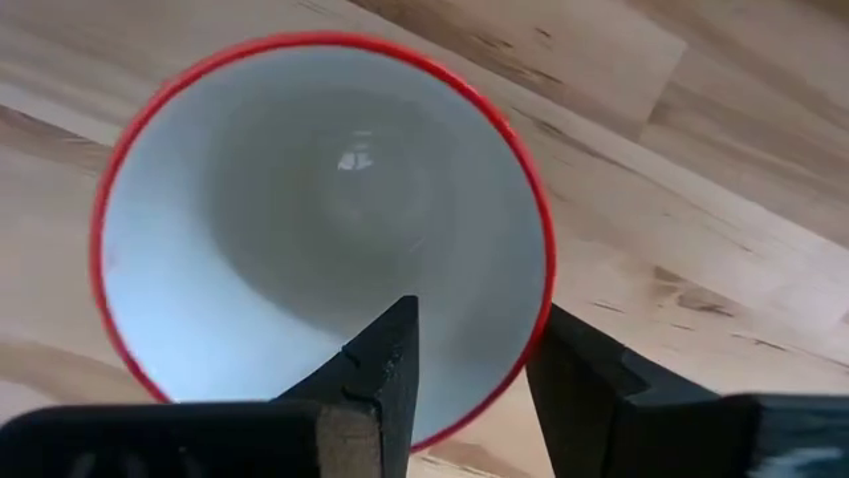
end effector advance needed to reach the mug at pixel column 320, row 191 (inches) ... 2.1
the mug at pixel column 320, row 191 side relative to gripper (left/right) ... left
